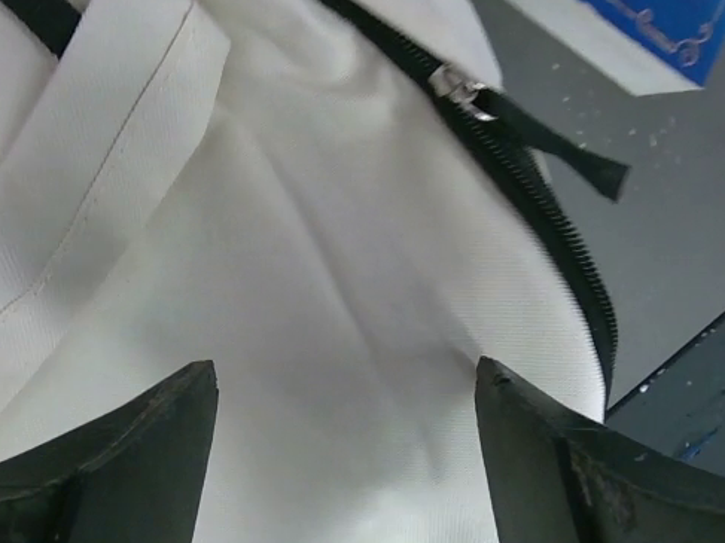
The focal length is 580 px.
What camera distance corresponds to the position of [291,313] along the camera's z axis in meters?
0.171

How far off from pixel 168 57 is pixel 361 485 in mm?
129

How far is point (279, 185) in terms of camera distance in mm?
164

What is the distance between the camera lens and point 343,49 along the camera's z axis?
0.486 ft

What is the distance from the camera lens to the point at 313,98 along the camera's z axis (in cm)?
15.5

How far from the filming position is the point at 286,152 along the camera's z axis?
16.1cm

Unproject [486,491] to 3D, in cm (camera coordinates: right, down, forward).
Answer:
(3.6, 6.4, 16.6)

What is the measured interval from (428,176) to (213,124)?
0.060m

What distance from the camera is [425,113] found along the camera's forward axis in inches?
5.92

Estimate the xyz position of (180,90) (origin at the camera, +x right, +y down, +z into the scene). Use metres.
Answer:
(-0.045, -0.045, 0.143)

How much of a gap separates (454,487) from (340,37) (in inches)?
4.99

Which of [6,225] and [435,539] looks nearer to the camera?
[6,225]

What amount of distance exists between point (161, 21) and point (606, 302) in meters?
0.128

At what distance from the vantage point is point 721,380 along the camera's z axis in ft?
1.084

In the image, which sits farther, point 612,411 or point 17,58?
point 612,411

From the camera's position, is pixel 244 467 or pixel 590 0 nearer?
pixel 244 467

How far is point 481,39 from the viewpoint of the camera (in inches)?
6.16
